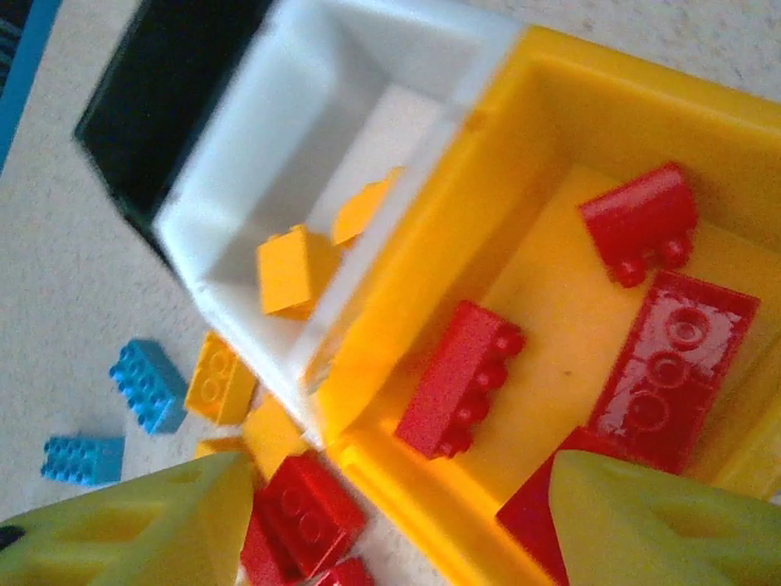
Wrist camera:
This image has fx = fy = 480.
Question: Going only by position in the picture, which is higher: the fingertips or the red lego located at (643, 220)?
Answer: The red lego located at (643, 220).

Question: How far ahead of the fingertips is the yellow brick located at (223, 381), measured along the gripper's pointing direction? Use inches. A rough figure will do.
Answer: About 6 in.

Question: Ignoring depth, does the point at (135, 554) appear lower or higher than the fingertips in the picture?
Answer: Lower.

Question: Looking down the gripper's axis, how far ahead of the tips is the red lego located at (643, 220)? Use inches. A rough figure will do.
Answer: About 3 in.

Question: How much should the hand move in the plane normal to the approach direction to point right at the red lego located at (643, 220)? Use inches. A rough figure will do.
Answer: Right by 3 in, up by 1 in.

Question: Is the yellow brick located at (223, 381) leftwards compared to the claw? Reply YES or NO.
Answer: YES.

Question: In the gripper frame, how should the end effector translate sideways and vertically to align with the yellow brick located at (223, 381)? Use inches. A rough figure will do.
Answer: Left by 4 in, down by 4 in.

